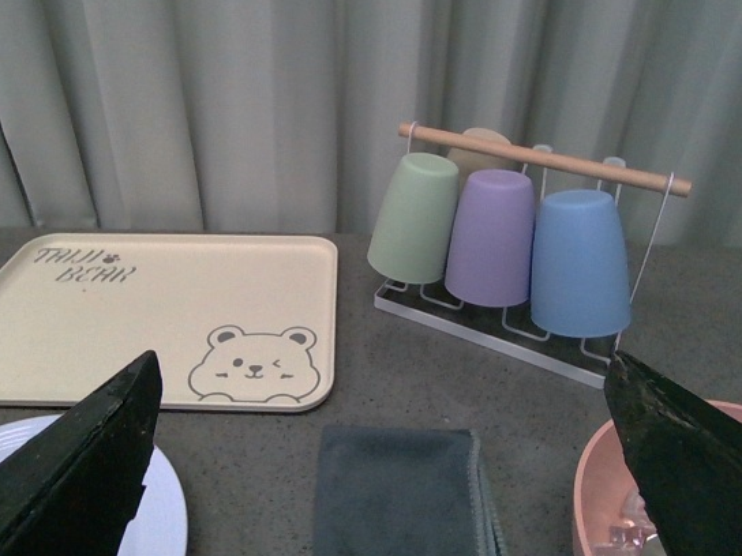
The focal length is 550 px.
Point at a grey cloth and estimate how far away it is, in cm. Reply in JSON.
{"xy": [401, 495], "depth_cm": 37.8}
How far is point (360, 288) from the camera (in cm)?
61.5
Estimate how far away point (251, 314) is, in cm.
57.0
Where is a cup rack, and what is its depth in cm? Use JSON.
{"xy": [508, 331], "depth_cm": 52.8}
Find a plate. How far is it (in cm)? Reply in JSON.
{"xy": [156, 537], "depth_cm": 33.9}
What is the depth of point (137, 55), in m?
0.586
